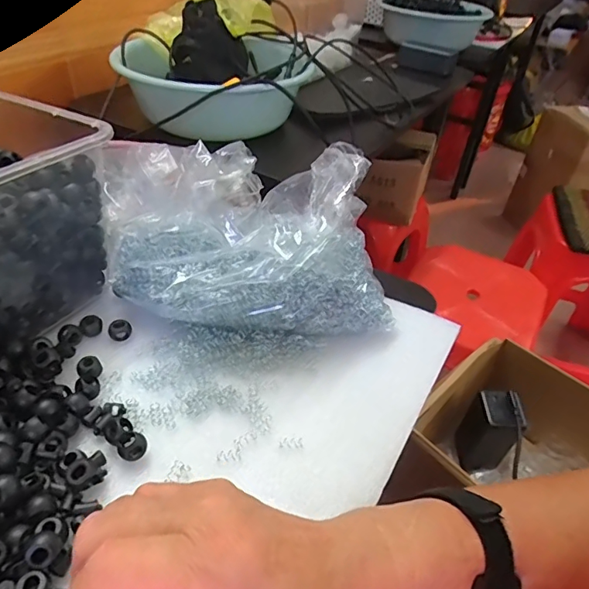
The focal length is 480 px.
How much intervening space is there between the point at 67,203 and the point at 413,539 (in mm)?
319

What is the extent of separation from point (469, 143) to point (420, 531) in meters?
2.053

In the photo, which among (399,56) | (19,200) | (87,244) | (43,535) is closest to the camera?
(43,535)

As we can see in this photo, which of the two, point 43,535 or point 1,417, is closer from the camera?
point 43,535

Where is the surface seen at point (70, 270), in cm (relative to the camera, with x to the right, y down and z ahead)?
(-17.9, -1.9, 38.6)

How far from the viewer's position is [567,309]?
4.997 ft

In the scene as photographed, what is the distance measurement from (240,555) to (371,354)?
243 mm

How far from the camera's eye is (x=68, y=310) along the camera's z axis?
0.405 m

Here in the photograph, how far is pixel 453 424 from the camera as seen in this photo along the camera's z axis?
0.689 metres

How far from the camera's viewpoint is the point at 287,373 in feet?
1.225

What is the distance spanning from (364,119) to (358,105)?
0.077 feet

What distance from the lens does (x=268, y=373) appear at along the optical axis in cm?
37.0

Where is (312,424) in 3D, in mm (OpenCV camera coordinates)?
(13, 92, 340)

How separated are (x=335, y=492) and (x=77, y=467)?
15.6cm

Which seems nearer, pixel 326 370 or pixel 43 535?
pixel 43 535

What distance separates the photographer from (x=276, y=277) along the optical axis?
36.3 cm

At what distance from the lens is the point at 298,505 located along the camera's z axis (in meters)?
0.295

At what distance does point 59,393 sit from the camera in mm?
329

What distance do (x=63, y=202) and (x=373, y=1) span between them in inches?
49.19

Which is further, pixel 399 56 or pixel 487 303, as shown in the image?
pixel 399 56

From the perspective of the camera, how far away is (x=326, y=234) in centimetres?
37.7

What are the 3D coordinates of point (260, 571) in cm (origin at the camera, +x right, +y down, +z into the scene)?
(-1.2, 9.9, 17.3)

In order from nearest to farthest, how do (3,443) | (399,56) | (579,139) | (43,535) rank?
(43,535) < (3,443) < (399,56) < (579,139)
